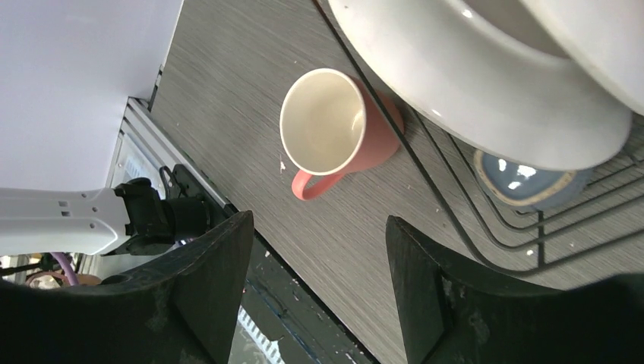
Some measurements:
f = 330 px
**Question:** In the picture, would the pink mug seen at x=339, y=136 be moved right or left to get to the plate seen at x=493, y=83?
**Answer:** right

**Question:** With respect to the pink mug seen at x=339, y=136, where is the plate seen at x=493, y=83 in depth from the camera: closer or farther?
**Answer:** closer

